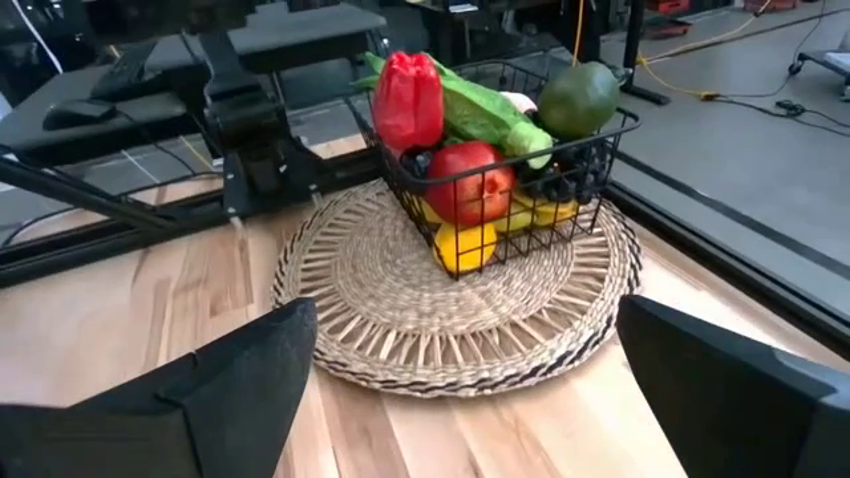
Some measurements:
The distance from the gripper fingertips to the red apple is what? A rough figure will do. 0.26 m.
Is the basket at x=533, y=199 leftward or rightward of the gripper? Right.
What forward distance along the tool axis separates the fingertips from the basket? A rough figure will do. 0.30 m.
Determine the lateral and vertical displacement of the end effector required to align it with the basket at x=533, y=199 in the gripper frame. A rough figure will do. Right 0.08 m; down 0.05 m.
